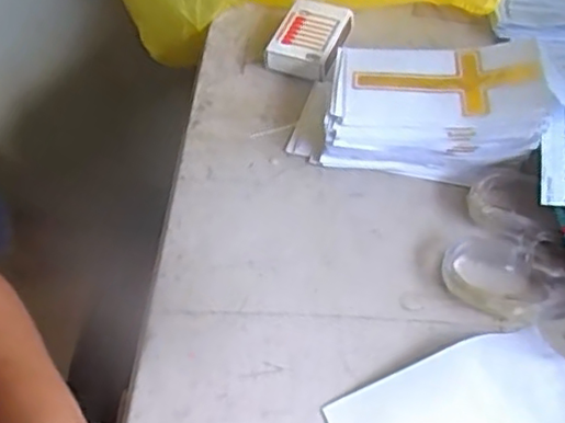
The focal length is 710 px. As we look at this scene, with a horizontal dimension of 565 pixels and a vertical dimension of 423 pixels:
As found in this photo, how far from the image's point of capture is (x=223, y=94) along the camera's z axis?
0.423 meters

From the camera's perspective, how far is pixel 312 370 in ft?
1.020

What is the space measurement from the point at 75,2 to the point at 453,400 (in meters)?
0.529

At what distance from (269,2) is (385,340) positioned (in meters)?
0.252

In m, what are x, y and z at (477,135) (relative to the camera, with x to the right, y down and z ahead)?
(0.099, -0.038, 0.356)

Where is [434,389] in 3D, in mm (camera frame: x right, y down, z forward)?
(64, 75, 295)

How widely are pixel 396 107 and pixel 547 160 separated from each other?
8.1cm

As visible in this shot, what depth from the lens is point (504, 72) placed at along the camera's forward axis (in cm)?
37.6

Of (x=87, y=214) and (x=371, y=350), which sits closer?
(x=371, y=350)

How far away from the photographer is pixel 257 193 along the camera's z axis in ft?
1.243

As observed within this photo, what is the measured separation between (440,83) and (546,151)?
0.068 meters

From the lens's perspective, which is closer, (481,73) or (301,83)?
(481,73)

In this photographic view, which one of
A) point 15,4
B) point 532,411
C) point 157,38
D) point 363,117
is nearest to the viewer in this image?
point 532,411

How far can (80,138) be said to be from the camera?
0.775 meters

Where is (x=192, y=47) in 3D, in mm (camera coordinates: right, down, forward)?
(-62, -114, 496)

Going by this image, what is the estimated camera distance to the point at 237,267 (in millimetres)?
346

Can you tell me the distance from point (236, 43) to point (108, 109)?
338 millimetres

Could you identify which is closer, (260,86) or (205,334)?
(205,334)

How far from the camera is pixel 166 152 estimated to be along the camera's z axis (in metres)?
0.762

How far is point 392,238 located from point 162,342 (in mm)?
122

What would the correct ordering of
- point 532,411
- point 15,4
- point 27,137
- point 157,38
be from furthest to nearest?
point 27,137
point 15,4
point 157,38
point 532,411

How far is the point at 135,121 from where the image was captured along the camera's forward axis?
75.1 centimetres

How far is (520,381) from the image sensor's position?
0.291 meters
